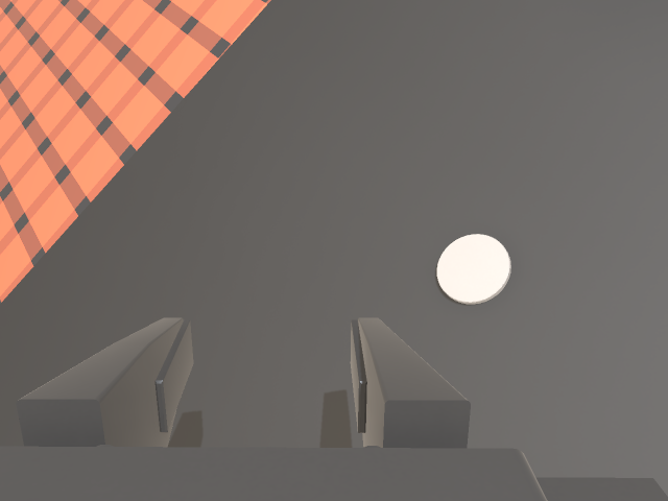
lens-to-coin at pixel (x=474, y=268) distance: 7.0 in.
lens-to-point at (x=173, y=101) distance: 11.2 in.
lens-to-point at (x=193, y=71) distance: 11.2 in.
lens-to-point at (x=51, y=177) distance: 12.2 in.
lens-to-point at (x=166, y=287) distance: 9.3 in.
